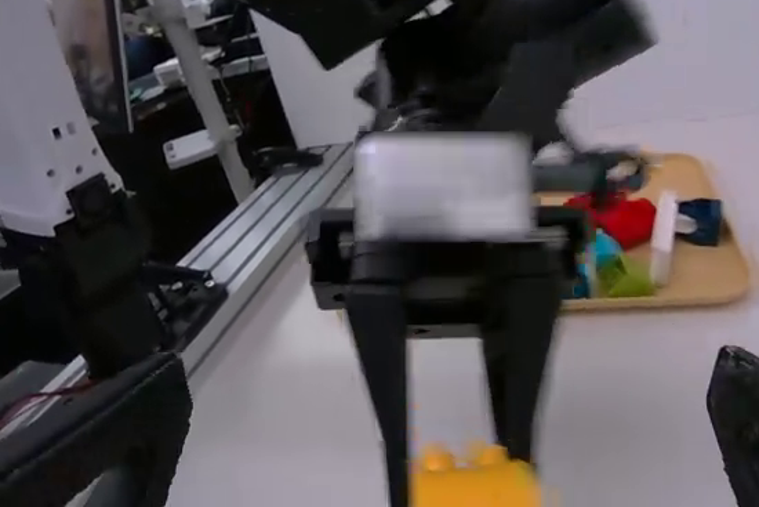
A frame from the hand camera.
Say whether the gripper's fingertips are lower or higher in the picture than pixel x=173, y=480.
Higher

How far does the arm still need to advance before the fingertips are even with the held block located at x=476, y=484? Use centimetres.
2.0 centimetres

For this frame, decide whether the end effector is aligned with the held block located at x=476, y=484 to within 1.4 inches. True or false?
False

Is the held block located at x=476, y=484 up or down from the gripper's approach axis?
Down

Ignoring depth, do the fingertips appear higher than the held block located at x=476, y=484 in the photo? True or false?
True

